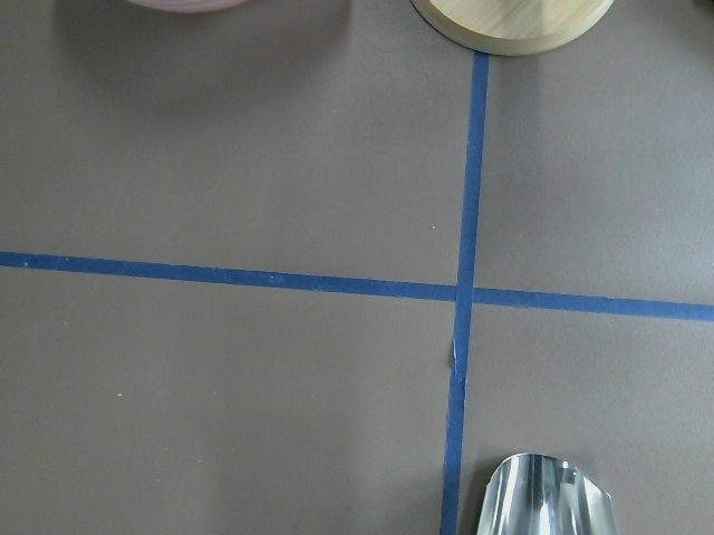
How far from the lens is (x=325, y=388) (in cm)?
32.4

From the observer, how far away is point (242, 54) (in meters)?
0.342

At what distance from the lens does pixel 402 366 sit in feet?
1.059

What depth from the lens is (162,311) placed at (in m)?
0.333

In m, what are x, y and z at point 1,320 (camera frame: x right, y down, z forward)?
(-0.235, 0.036, 0.339)

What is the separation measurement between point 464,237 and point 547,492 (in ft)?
0.522

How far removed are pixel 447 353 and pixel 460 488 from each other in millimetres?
82

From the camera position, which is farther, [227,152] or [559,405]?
[227,152]

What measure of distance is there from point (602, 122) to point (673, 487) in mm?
229

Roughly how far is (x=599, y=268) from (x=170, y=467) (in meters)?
0.297

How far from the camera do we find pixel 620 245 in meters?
0.321

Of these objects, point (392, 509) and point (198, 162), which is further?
point (198, 162)

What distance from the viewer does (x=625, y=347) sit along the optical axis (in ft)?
1.040

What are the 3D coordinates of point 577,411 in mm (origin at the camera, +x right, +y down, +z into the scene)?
(134, 89, 316)

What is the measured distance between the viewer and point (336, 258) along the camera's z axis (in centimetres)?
33.0

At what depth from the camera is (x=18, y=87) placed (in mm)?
349

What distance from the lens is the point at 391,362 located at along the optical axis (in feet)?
1.061

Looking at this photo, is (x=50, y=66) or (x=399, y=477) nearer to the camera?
(x=399, y=477)

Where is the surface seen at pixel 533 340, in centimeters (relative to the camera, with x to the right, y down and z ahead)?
(10.9, 4.6, 32.0)

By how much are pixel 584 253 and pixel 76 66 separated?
1.169ft

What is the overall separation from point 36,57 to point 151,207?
0.441ft
